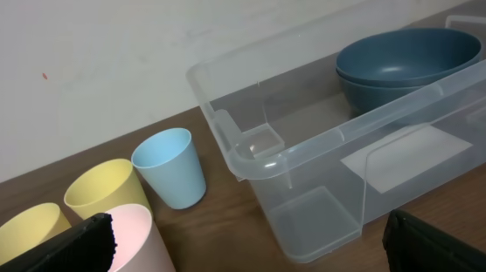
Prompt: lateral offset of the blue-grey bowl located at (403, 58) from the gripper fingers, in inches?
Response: 9.8 inches right.

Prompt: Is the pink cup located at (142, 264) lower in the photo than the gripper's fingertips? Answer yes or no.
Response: Yes.

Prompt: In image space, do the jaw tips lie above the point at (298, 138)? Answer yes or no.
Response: No.

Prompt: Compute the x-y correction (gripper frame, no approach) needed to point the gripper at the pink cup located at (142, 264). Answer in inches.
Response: 3.0 inches left, then 4.7 inches down.

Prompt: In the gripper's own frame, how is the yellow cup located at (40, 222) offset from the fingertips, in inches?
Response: 8.7 inches left, then 6.2 inches down, then 6.2 inches forward.

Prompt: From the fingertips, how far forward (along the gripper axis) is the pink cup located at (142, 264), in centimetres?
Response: 7.8 centimetres.

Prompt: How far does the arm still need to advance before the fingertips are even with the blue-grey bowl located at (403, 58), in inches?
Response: 14.5 inches.

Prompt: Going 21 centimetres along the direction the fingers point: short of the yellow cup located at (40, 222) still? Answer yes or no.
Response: No.

